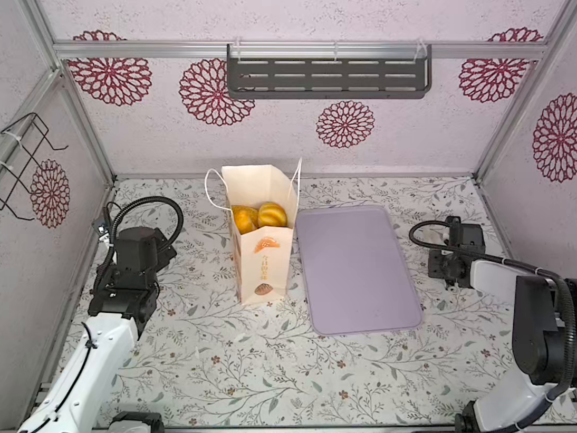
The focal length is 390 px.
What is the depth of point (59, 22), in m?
0.908
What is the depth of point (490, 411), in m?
0.631
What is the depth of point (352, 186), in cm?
121.5
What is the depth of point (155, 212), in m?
1.152
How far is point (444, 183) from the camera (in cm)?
122.1
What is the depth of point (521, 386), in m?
0.545
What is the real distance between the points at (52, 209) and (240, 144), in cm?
53.5
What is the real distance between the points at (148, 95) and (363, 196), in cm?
67.6
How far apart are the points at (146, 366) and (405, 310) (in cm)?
61.3
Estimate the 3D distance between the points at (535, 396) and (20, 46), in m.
1.153
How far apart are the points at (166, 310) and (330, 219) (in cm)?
52.2
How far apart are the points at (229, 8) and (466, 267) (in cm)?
74.7
